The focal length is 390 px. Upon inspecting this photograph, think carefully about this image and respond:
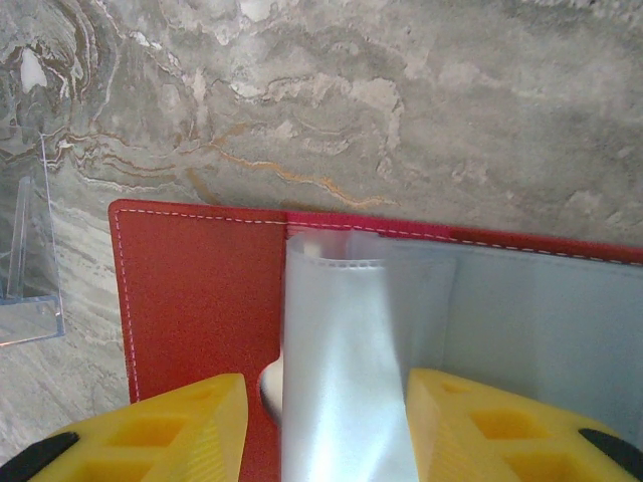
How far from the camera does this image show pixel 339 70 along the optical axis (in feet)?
0.32

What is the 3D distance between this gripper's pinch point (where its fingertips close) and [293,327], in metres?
0.02

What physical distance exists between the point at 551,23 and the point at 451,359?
2.86 inches

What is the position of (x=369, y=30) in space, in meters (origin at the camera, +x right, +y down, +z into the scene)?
(0.011, -0.050, 0.092)

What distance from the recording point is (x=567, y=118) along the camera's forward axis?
0.249 feet

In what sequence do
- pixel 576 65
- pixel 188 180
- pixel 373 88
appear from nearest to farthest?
pixel 576 65 → pixel 373 88 → pixel 188 180

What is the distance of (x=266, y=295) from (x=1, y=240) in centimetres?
19.6

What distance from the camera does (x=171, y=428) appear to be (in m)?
0.07

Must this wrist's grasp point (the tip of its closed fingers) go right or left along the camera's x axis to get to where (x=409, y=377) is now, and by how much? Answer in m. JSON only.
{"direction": "right", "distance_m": 0.019}

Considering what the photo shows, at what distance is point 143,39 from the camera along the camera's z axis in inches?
5.20

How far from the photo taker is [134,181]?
0.485 feet

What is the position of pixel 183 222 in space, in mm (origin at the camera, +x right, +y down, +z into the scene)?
(-42, -6, 119)

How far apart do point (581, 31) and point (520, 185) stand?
0.097ft

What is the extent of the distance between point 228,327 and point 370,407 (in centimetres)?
4.8

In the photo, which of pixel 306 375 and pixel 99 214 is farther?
pixel 99 214

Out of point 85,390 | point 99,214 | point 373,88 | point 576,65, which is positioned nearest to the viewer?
point 576,65

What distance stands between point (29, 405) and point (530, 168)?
295 mm

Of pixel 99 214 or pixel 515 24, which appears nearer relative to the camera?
pixel 515 24

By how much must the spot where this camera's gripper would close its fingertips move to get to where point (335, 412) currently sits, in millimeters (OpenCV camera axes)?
(2, 8, 5)

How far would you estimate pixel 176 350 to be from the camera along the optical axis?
0.13 m

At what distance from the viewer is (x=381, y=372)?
0.305ft

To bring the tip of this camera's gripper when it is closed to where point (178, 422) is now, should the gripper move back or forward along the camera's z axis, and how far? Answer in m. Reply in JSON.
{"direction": "back", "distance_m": 0.022}

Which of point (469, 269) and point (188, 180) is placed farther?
point (188, 180)

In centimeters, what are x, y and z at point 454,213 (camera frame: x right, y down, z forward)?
(3.0, -0.6, 9.0)

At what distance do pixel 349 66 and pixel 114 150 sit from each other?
103 millimetres

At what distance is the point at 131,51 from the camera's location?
136 mm

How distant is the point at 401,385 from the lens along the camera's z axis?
0.09m
